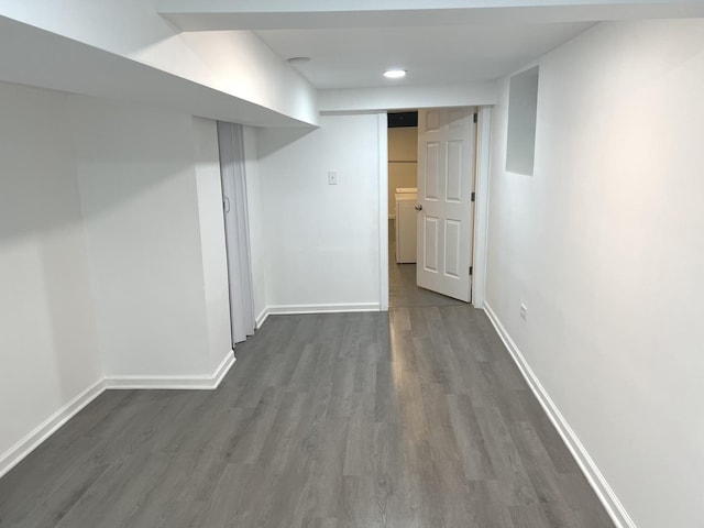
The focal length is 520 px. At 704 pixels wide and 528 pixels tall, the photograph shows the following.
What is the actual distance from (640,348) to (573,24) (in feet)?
4.90

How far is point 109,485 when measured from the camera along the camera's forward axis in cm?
251

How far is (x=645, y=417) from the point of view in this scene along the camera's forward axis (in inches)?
78.1

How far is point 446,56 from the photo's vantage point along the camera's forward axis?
307cm

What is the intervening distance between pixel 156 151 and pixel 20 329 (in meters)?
1.23

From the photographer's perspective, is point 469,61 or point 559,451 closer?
point 559,451

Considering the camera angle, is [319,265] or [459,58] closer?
[459,58]

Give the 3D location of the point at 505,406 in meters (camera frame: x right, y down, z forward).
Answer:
(0.94, 0.87, 3.19)

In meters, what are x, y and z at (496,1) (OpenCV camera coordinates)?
(0.38, -0.68, 1.36)

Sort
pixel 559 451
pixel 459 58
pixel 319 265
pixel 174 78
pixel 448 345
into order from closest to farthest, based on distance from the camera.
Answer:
pixel 174 78
pixel 559 451
pixel 459 58
pixel 448 345
pixel 319 265

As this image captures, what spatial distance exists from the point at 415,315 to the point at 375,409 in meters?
1.88

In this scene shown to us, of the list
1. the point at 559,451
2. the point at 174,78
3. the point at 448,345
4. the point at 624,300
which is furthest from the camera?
the point at 448,345

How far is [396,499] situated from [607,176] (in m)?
1.73

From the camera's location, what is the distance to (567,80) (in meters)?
2.84

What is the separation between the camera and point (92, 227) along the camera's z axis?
3.27 metres

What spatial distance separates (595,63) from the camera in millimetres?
2451

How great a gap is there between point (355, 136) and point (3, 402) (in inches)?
133

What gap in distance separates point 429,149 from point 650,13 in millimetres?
4114

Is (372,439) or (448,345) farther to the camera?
(448,345)

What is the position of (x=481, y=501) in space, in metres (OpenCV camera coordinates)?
(0.58, 1.07, 2.35)

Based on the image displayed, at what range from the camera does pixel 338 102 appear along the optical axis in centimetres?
455

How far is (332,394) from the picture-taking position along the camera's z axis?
3412 mm

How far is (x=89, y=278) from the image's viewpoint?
3.33m
